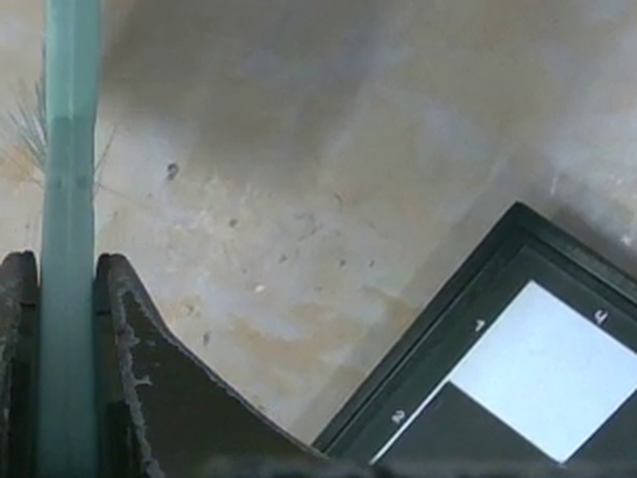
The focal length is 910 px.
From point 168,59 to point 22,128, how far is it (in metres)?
0.060

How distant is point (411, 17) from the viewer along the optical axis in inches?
10.55

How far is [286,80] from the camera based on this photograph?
0.915ft

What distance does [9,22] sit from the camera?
0.957ft

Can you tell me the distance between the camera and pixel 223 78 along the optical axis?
0.927 ft

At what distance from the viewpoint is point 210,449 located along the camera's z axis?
7.9cm

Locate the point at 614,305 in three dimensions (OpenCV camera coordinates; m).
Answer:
(0.073, 0.016, 0.257)

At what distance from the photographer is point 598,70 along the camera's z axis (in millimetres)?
263

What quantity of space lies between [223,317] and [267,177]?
0.162ft

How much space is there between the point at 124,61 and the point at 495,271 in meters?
0.129

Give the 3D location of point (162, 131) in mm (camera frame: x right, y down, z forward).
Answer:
(-51, -35, 290)

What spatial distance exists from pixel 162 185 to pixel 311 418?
0.088m

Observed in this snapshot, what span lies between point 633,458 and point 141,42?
0.591ft

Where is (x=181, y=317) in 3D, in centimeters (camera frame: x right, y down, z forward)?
(-4.6, 2.6, 30.5)

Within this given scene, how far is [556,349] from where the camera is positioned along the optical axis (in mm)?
262

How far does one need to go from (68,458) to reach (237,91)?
0.625 feet

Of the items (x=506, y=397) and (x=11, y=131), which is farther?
(x=11, y=131)

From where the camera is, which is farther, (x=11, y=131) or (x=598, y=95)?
(x=11, y=131)

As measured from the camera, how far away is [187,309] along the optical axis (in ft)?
0.996

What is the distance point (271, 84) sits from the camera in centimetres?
28.0
